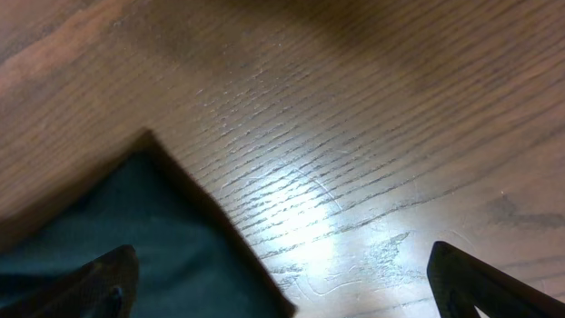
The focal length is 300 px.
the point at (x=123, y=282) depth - 0.089 m
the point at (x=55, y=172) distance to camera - 0.188 m
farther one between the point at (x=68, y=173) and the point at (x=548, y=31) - the point at (x=68, y=173)
